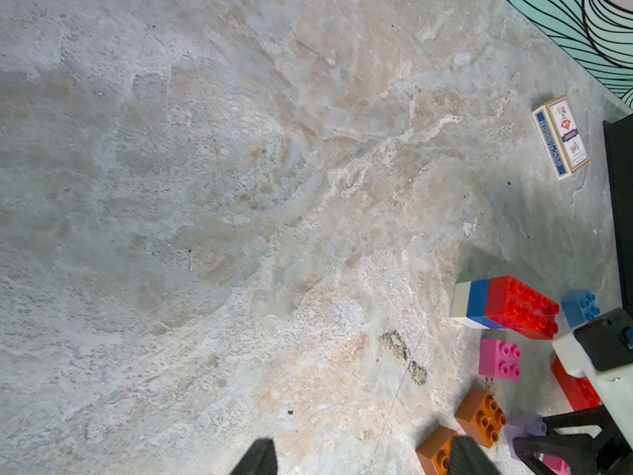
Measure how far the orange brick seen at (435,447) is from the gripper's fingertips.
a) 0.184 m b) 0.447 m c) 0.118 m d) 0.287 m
a
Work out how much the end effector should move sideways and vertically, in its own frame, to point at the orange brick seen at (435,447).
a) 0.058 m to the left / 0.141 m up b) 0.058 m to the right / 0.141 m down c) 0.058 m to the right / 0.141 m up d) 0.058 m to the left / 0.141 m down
b
